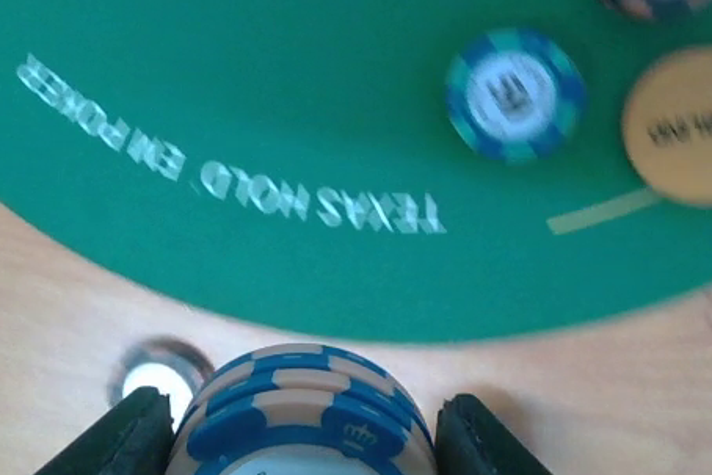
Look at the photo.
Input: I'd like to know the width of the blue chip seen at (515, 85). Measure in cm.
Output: 4.3
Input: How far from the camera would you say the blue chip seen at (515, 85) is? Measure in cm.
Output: 19.4
